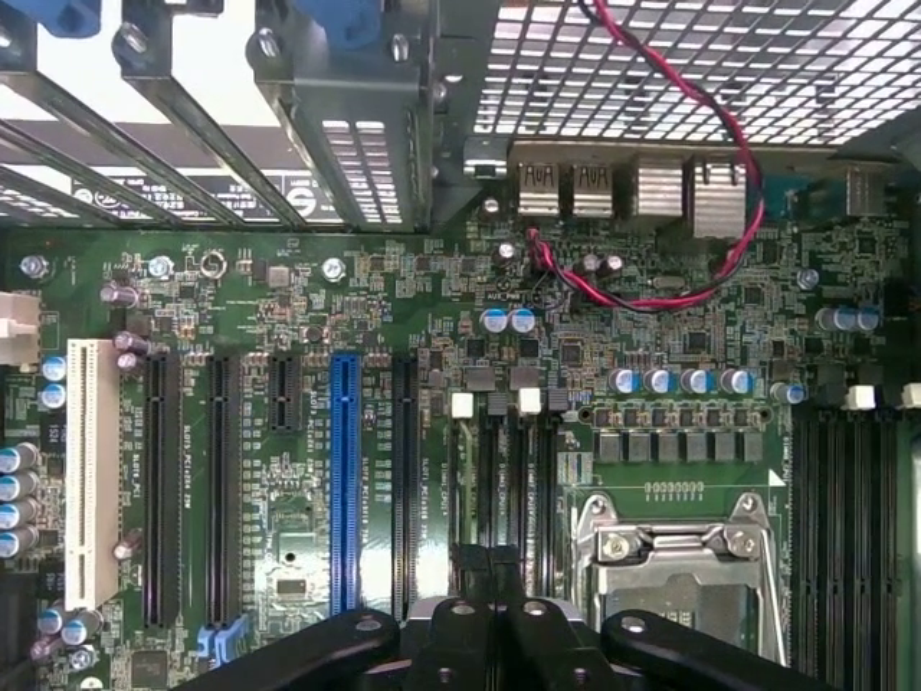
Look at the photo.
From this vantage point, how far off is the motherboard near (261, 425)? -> Somewhere near 197 mm.
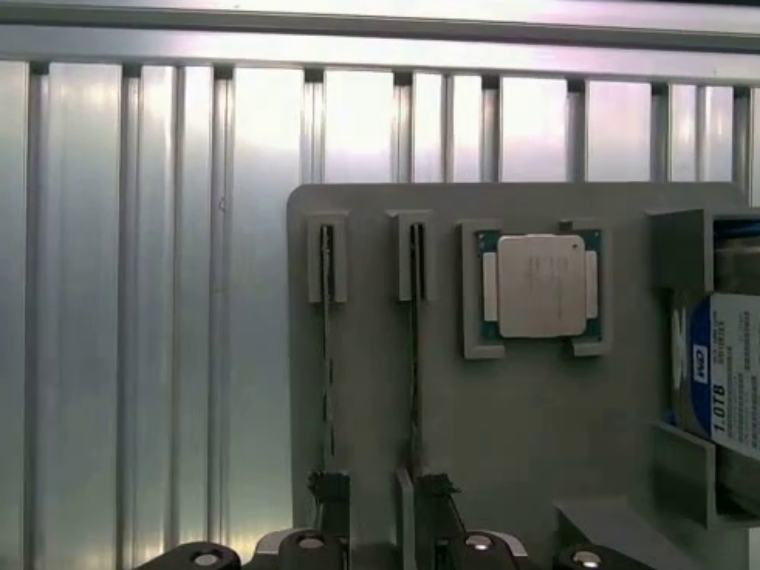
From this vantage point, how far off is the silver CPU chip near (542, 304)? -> Somewhere near 254 mm.
